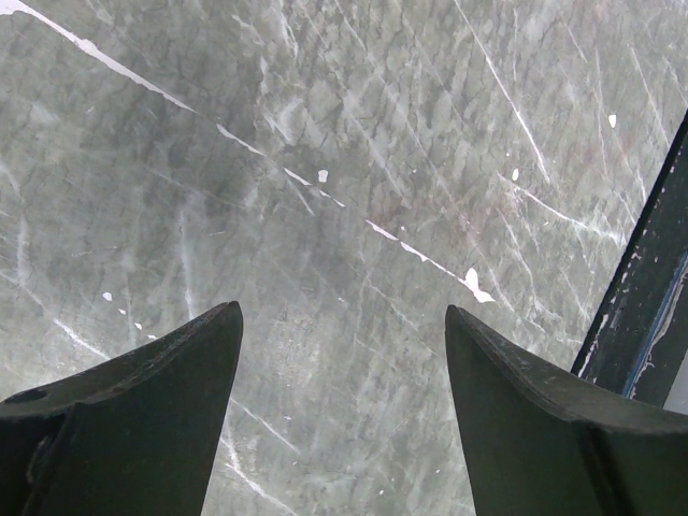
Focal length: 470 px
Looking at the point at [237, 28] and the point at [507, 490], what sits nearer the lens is the point at [507, 490].
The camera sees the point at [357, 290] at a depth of 28.3cm.
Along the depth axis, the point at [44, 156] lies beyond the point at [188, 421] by 11.0cm.
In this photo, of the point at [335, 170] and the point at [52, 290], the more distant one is the point at [335, 170].
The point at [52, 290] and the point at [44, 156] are 6.2cm apart.
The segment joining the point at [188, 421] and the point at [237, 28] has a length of 20.7cm.
